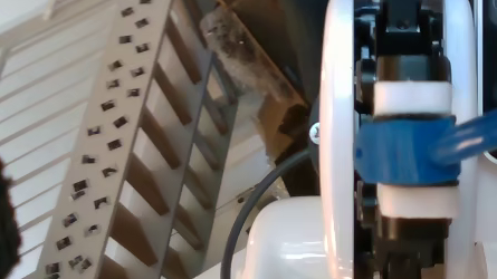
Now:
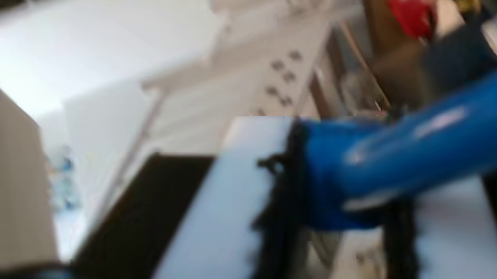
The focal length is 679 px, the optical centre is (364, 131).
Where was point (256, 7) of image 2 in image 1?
out of view
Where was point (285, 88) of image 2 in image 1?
[140, 36]
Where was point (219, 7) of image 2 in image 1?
out of view
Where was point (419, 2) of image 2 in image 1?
out of view
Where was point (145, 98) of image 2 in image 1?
out of view
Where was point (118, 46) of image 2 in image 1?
out of view
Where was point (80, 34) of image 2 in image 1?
out of view
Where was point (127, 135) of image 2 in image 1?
out of view
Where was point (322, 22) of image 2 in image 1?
out of view
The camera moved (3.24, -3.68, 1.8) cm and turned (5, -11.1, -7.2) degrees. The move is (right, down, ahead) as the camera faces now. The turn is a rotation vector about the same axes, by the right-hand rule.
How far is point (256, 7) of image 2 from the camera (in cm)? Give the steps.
In image 1: out of view, so can't triangulate
Estimated depth ≈ 397.1 cm
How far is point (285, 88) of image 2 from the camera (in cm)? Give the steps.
In image 1: (140, 36)
Lens distortion: small
Corrected for the turn = (140, 36) rotated by (-5, 11.1, 7.2) degrees = (289, 81)
Disparity in y = 81 - 88 = -7 px, too small to triangulate
Estimated depth ≈ 403.3 cm
